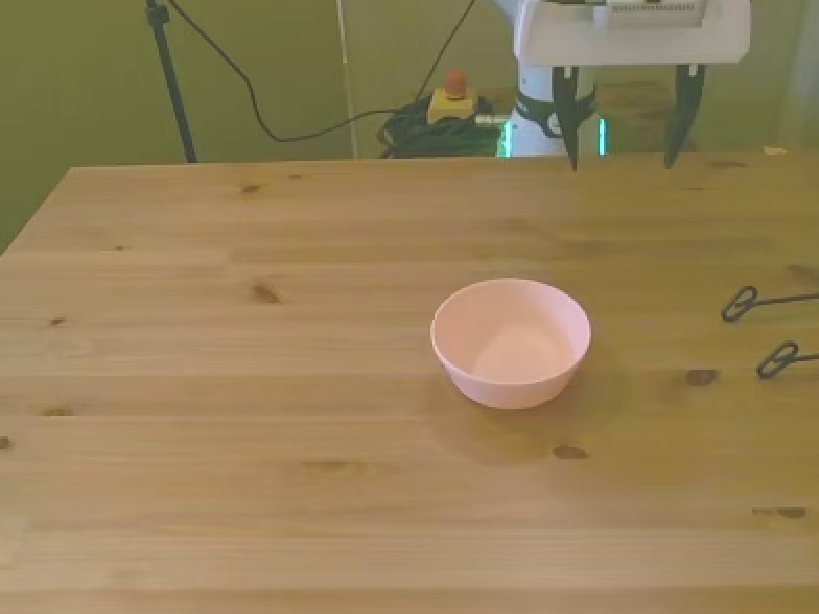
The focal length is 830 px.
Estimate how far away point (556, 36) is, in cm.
68.9
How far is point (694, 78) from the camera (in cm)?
70.9
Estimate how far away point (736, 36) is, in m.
0.687
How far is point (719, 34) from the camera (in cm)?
68.7
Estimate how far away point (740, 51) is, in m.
0.692
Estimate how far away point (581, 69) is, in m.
0.707
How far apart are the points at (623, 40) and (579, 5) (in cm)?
4.8
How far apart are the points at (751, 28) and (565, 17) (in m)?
0.154
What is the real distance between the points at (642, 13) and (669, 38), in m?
0.031
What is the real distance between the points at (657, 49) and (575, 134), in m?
0.099
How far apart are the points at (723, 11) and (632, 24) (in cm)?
7.6
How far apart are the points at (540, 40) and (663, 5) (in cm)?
10.4
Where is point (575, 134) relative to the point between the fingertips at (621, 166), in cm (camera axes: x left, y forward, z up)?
4.6, -2.3, 2.6
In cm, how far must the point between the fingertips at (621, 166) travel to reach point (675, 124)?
6.1
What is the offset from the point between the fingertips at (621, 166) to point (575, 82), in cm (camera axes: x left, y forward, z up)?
4.9, -4.2, 6.9
